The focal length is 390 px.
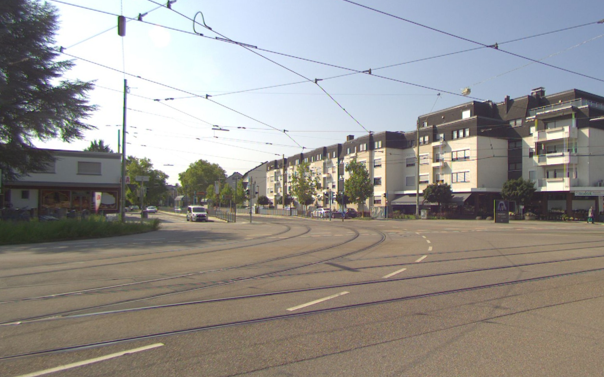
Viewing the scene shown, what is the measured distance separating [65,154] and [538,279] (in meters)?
46.4

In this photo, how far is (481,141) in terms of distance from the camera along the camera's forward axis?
47.5 m

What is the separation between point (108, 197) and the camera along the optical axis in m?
46.4

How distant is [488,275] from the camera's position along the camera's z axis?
8.30 meters

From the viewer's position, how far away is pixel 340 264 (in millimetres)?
9850

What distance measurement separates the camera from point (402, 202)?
58888 millimetres

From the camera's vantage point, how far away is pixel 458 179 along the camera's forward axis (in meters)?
49.0

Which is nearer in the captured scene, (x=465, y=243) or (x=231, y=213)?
(x=465, y=243)

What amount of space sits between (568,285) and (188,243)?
1279cm

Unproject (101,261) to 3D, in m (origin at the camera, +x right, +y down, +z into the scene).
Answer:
(-5.35, 1.89, 10.84)

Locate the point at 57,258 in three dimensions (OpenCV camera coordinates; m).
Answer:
(-6.89, 1.91, 11.55)

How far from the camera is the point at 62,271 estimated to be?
30.5 feet

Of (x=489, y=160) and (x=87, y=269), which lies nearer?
(x=87, y=269)

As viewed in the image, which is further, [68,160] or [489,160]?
[489,160]

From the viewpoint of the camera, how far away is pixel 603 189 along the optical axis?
3954 cm

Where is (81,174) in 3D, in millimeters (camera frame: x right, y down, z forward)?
(-23459, -1386, 43622)

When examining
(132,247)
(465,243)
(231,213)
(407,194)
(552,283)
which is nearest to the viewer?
(552,283)

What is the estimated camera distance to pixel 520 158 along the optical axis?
47397mm

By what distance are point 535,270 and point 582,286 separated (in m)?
1.92

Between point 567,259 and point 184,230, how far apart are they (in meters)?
20.1

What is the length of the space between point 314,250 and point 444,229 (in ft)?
43.9

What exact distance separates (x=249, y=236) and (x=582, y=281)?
14347mm

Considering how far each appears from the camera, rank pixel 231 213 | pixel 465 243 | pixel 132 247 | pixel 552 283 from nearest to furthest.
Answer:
pixel 552 283 < pixel 132 247 < pixel 465 243 < pixel 231 213
